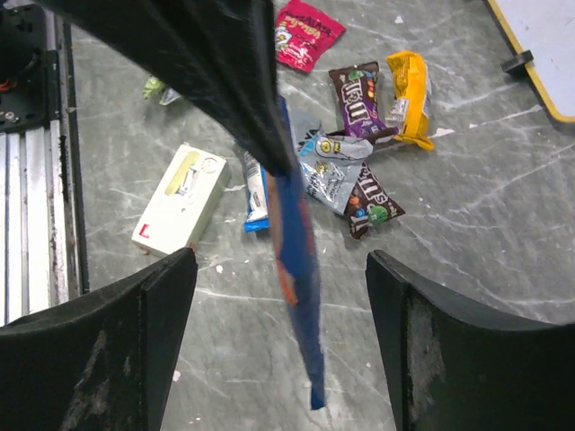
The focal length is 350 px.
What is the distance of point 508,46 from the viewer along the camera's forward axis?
17.75 inches

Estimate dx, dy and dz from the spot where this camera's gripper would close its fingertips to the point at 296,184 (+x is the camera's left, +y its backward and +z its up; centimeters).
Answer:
(-0.4, 0.2, 2.9)

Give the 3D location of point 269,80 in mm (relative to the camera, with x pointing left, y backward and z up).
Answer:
(8, -114, 43)

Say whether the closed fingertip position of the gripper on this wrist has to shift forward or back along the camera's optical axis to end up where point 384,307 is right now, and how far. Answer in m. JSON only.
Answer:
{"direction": "back", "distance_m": 0.027}

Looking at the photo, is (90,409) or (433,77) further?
(433,77)

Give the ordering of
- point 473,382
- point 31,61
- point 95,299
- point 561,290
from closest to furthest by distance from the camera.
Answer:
point 473,382 < point 95,299 < point 561,290 < point 31,61

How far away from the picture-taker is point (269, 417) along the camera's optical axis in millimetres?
316

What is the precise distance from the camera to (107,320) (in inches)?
3.09

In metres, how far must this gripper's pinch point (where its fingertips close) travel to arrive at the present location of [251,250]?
0.224

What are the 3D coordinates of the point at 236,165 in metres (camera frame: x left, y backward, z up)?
(0.065, -0.402, 0.054)

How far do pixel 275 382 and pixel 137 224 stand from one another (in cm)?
20.0

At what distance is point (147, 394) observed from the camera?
0.100m

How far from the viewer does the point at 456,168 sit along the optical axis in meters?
0.395

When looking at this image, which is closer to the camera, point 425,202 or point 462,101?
point 425,202

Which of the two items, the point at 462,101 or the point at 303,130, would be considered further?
the point at 462,101

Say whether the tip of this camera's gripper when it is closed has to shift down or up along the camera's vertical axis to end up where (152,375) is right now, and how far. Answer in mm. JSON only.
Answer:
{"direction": "down", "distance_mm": 31}

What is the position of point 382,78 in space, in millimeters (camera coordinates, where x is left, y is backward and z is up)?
(-110, -438, 167)

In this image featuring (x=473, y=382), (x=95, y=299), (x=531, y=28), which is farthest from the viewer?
(x=531, y=28)

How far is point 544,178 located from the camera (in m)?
0.388

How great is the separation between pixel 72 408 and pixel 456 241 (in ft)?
1.203

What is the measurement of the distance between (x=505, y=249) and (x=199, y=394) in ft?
1.096

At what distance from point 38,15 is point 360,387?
2.020 feet

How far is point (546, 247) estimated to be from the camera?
0.362 meters

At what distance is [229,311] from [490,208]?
0.967 feet

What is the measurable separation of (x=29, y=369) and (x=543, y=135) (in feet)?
1.629

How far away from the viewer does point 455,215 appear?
37.6 cm

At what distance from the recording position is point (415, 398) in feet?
0.304
